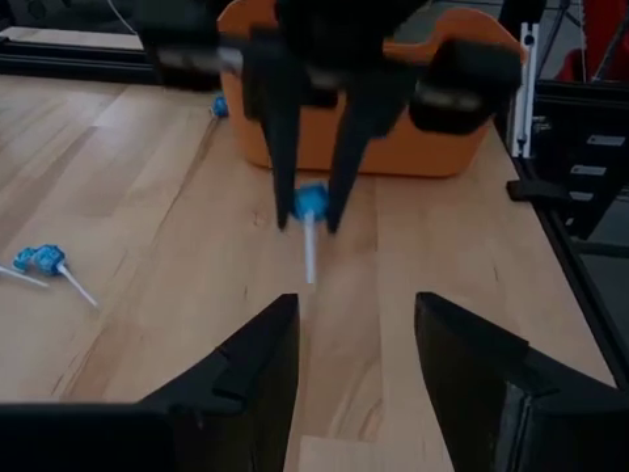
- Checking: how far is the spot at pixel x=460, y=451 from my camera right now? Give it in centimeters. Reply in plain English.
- In this image, the depth of the spot at pixel x=460, y=451 is roughly 8.0 cm.
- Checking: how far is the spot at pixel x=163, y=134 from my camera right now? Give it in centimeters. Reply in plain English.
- In this image, the depth of the spot at pixel x=163, y=134 is roughly 47.2 cm.
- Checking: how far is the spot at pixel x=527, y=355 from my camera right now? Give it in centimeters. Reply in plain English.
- In this image, the depth of the spot at pixel x=527, y=355 is roughly 7.0 cm.
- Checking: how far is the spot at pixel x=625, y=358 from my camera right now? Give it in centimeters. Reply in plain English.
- In this image, the depth of the spot at pixel x=625, y=358 is roughly 28.0 cm.
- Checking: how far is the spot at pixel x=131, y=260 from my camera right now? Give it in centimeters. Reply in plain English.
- In this image, the depth of the spot at pixel x=131, y=260 is roughly 32.9 cm.
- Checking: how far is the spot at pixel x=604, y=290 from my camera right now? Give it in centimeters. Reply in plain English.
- In this image, the depth of the spot at pixel x=604, y=290 is roughly 142.0 cm.
